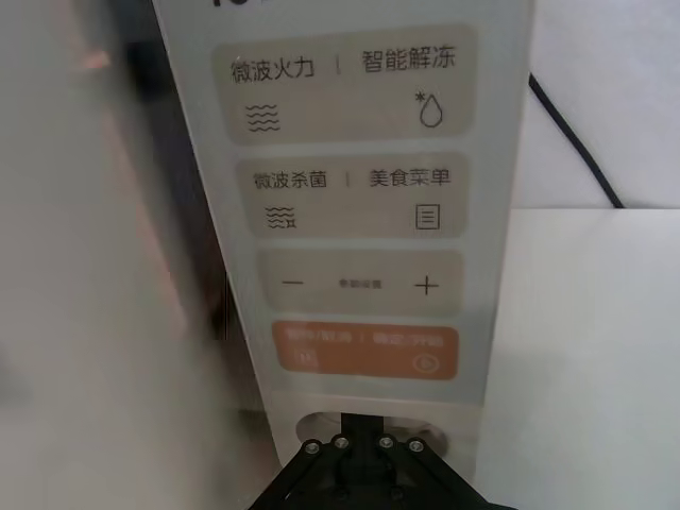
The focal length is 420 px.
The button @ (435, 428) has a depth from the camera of 6 in.
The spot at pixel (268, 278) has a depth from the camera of 5 in.
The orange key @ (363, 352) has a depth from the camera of 5 in.
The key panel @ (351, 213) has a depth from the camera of 4 in.
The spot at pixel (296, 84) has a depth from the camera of 4 in.
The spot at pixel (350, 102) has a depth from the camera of 4 in.
